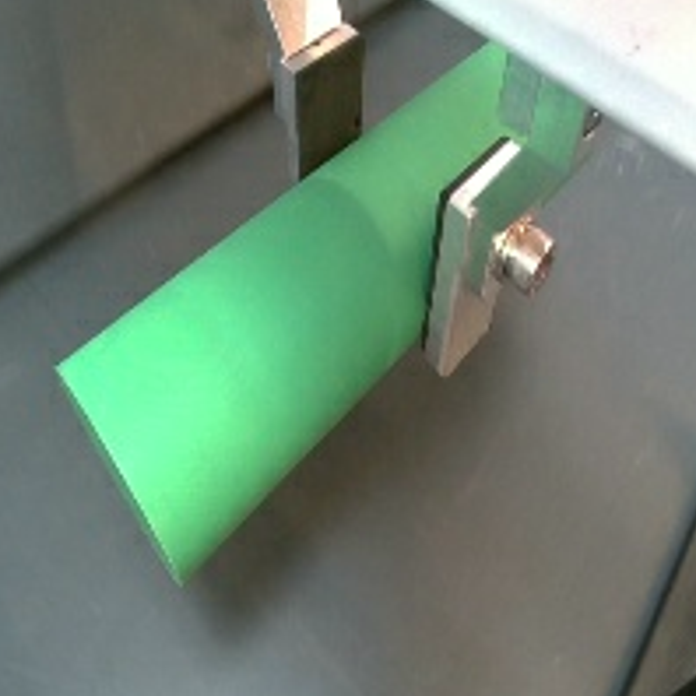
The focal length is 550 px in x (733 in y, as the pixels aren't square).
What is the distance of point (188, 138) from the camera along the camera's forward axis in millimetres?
230

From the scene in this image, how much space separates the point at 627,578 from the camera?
14.3cm

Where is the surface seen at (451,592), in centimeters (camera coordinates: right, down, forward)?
(2.7, 4.8, 14.1)

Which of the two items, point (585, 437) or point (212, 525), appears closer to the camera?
point (212, 525)

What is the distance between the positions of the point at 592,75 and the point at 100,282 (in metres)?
0.177

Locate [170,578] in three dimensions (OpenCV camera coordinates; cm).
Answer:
(-4.7, 4.6, 14.3)

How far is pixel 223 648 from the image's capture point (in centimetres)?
13.4

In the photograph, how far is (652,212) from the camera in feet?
0.716

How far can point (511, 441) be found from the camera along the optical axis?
0.165 m

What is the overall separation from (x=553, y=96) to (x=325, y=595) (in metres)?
0.102

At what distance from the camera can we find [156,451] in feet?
0.354

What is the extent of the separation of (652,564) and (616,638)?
20mm

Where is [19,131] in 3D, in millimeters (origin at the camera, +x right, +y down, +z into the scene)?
(-116, -57, 196)

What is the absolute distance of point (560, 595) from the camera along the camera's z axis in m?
0.141

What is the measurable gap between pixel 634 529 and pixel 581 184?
0.119 meters

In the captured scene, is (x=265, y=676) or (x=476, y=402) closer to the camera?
(x=265, y=676)

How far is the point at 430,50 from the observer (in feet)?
0.921

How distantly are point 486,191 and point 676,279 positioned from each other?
4.74 inches

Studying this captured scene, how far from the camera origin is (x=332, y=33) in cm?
14.8

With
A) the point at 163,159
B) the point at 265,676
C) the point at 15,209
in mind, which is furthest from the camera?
the point at 163,159

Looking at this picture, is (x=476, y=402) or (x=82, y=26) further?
(x=82, y=26)

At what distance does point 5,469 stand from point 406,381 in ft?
0.401

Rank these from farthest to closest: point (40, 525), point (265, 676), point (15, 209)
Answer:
point (15, 209) > point (40, 525) > point (265, 676)
